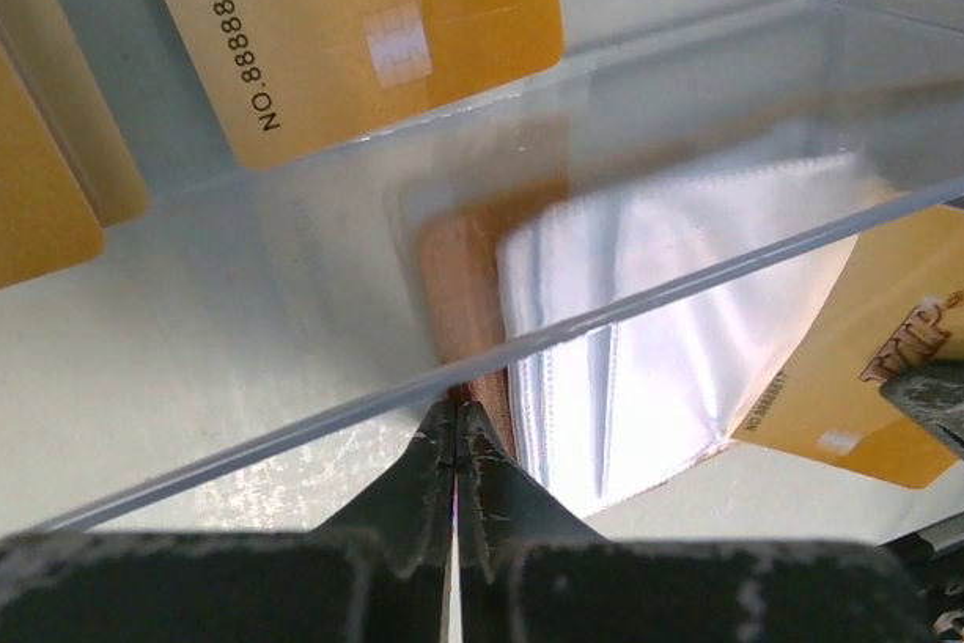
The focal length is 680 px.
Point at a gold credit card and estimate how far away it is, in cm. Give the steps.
Pixel: (340, 40)
Edges: (194, 60), (557, 60)
Size in the image = 557 - 194 = 363 px
Real size ≈ 5.4 cm
Depth = focal length × real size / size in the image = 680 × 5.4 / 363 = 10.1 cm
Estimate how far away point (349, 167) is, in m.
0.11
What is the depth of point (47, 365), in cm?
11.0
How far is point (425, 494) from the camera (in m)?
0.09
